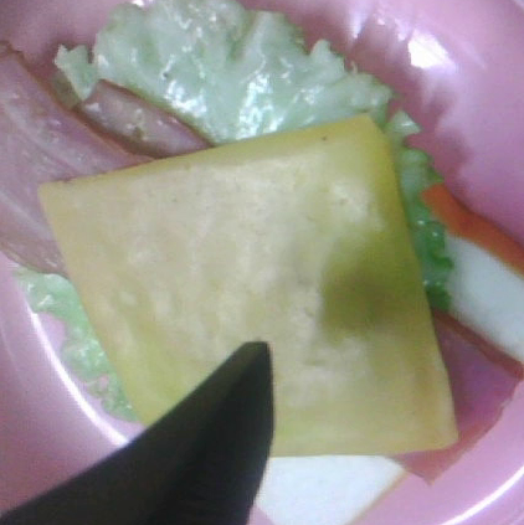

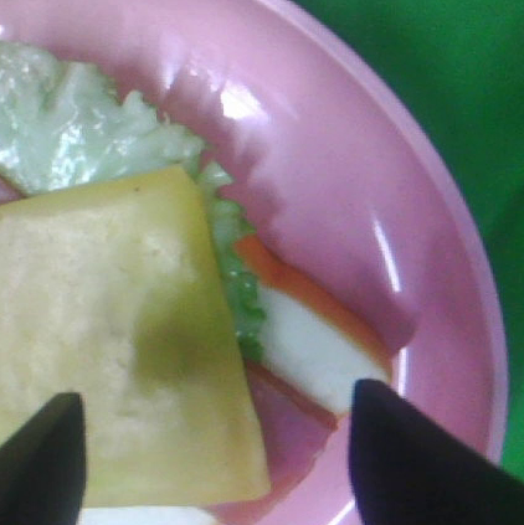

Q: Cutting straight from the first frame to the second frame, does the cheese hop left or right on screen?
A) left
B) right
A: A
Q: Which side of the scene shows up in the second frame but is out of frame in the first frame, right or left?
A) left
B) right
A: B
